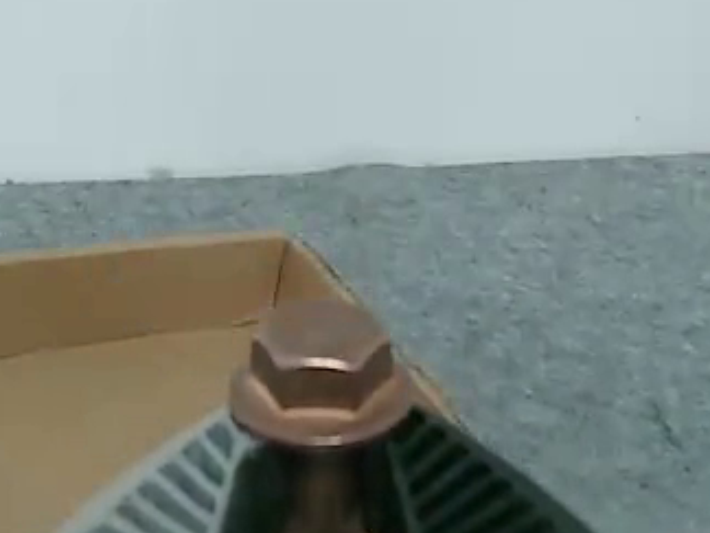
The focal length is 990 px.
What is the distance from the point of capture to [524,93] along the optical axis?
0.60 metres

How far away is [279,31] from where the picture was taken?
0.50m

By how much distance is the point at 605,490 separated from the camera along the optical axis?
38.0cm

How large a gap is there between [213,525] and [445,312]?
0.36 metres

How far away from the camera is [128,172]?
510 millimetres

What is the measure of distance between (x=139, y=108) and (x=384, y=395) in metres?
0.40

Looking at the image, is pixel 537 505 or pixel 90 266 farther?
pixel 90 266

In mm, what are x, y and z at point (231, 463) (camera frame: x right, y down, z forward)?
(-14, 22, 110)

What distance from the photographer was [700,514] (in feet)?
1.23

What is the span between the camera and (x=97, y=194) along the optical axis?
479 mm

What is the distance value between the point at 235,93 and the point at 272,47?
0.03 meters

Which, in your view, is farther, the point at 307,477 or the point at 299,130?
the point at 299,130

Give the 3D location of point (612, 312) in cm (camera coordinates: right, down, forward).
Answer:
(12.6, 2.2, 47.7)

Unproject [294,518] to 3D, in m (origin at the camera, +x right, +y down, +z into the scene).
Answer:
(-0.007, 0.030, 0.121)

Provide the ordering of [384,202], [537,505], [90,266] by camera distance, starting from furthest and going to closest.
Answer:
[384,202]
[90,266]
[537,505]

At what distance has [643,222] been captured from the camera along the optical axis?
553mm

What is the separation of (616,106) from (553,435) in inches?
12.06

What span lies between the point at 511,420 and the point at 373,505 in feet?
0.96

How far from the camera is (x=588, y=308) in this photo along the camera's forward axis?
47.7 centimetres

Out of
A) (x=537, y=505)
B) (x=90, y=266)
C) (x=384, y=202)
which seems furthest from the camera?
(x=384, y=202)

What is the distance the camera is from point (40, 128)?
47.6 centimetres

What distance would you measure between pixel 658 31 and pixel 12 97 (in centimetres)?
38.6

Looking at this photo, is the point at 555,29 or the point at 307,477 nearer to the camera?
the point at 307,477
